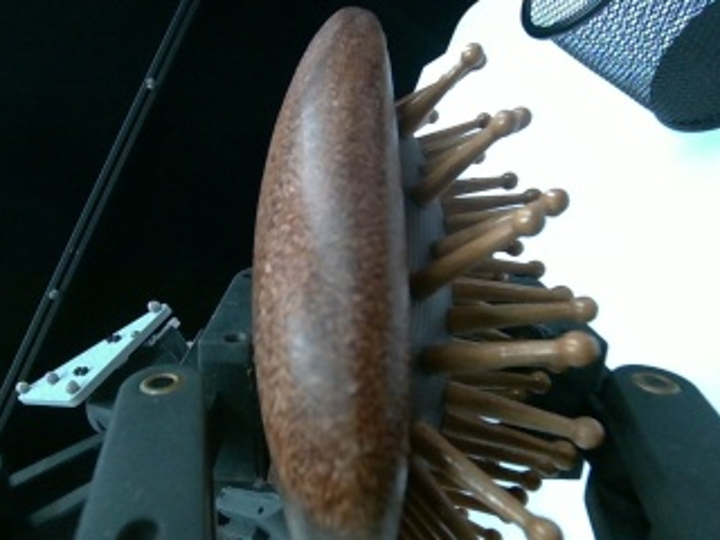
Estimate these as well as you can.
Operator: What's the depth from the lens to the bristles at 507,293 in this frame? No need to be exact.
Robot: Maybe 86 millimeters.
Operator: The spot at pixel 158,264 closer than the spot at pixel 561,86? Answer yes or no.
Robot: no
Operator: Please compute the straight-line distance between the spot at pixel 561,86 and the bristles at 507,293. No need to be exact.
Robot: roughly 337 millimeters
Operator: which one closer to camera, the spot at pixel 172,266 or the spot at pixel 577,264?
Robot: The spot at pixel 577,264 is closer.
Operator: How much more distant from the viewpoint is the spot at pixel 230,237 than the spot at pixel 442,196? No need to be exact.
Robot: About 1161 millimeters.
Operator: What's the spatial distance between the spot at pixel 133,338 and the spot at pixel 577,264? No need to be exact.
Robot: Estimated: 248 millimeters.
